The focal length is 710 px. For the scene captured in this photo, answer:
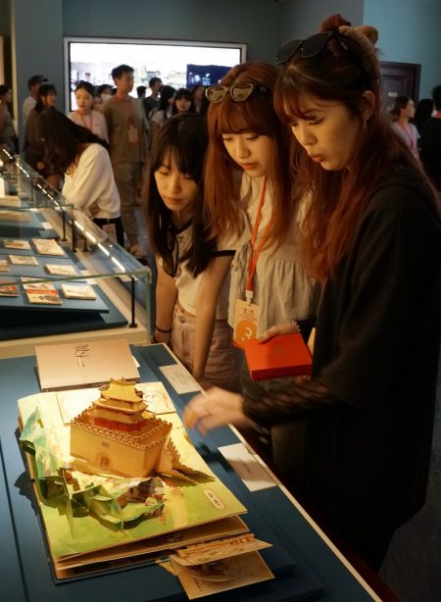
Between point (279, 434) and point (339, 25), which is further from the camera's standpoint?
point (279, 434)

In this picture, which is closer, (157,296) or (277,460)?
(277,460)

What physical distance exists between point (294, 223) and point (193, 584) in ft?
3.59

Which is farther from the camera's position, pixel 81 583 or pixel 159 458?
pixel 159 458

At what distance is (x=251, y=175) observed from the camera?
1891 millimetres

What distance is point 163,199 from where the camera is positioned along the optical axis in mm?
2100

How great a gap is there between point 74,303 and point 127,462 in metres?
0.91

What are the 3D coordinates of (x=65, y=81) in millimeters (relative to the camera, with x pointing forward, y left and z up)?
(12344, 2711, 3822)

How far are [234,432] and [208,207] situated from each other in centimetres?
74

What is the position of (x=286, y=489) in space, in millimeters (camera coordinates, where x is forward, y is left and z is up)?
(1339, -125, -357)

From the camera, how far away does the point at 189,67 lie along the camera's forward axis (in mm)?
13336

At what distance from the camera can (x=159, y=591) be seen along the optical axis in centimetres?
102

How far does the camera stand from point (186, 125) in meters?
2.01

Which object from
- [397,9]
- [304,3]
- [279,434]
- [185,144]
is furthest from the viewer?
[304,3]

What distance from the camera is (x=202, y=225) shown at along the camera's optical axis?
206cm

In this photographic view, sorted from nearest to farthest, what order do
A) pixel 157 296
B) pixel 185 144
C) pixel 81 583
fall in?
pixel 81 583 < pixel 185 144 < pixel 157 296

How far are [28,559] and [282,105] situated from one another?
0.90 meters

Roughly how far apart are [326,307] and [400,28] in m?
9.90

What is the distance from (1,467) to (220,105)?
1.03 metres

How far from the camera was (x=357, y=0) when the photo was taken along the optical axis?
9859 mm

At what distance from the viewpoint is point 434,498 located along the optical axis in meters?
2.86

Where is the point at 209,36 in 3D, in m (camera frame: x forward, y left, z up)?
(13.07, 0.21, 4.88)

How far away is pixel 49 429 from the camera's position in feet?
4.55
